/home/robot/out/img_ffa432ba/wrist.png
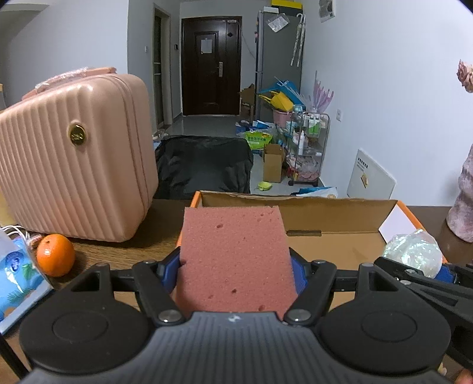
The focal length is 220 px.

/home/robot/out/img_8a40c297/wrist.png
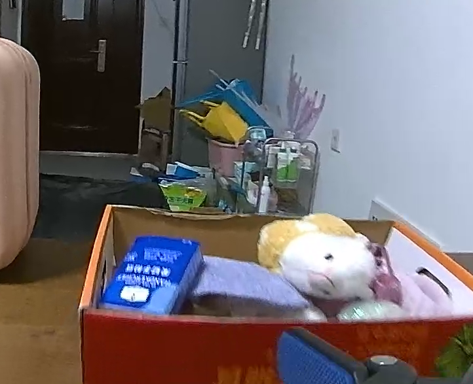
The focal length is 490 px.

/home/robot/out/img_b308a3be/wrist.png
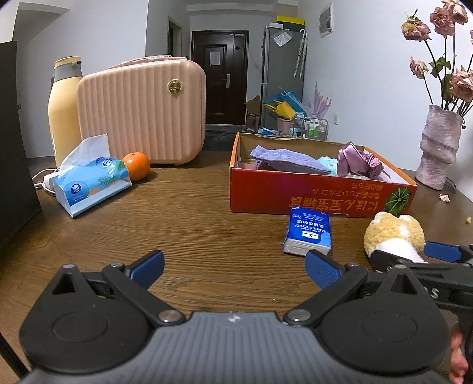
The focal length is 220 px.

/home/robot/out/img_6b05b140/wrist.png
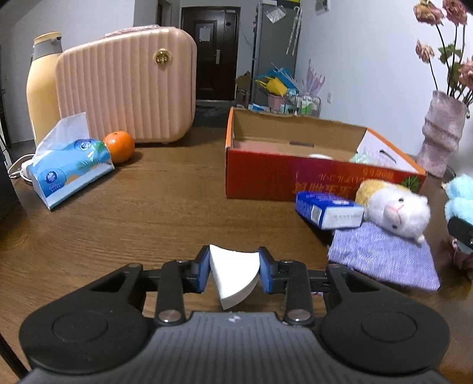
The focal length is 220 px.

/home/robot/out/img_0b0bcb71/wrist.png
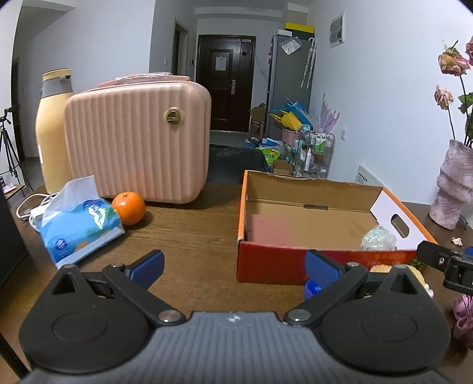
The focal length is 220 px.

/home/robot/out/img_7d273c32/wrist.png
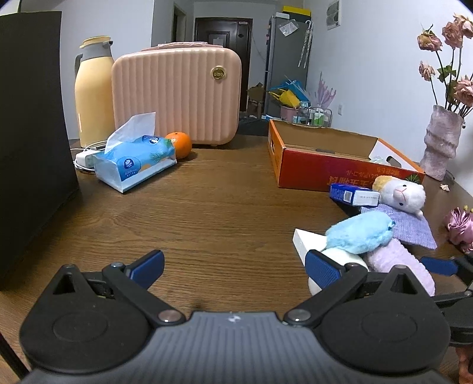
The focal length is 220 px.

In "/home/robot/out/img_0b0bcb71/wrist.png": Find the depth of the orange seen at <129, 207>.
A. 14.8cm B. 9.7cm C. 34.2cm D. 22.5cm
C
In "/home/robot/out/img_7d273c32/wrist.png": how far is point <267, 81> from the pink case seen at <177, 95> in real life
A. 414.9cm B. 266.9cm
B
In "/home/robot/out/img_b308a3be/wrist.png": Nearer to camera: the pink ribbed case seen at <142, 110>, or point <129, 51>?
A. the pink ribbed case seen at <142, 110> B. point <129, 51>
A
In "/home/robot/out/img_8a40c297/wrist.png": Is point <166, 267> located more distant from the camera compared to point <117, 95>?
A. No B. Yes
A
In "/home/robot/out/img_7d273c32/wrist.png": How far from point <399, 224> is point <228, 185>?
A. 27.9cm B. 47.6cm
A
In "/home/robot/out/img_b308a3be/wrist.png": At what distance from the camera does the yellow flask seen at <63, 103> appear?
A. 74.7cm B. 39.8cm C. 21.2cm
B
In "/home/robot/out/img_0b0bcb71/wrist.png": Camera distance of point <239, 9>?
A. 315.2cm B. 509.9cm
A
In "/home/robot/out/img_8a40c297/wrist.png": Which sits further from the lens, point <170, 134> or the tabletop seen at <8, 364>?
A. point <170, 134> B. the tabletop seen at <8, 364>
A
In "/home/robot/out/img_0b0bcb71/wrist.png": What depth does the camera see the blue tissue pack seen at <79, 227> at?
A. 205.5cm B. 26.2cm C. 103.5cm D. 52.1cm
B
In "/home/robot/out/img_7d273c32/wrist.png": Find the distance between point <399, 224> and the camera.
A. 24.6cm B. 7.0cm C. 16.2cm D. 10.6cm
A
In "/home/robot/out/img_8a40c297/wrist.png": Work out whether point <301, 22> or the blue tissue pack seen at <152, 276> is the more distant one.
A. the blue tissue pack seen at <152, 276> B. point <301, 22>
B
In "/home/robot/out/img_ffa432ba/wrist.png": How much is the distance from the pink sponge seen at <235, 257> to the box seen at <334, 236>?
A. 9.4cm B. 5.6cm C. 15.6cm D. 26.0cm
D
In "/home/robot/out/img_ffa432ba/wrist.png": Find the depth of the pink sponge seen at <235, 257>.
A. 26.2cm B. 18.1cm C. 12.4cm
C
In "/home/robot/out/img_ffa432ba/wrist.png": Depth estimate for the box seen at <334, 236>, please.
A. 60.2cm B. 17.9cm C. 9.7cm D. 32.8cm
D
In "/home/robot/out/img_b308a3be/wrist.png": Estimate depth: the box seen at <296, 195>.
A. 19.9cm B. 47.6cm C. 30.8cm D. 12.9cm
C
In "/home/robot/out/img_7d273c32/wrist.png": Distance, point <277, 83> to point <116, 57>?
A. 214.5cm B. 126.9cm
A
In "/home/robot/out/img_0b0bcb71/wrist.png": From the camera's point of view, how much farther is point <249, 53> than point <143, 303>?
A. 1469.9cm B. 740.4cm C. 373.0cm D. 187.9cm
C
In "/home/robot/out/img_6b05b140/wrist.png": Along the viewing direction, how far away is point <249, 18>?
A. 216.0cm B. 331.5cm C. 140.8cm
B
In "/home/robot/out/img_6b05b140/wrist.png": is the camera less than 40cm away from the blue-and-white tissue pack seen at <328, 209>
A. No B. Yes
B
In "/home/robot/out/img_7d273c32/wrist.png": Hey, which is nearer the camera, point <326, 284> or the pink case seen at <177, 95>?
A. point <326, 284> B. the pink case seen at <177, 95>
A
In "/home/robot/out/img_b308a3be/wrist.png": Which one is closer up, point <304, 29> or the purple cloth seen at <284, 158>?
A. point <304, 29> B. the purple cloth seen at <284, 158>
B
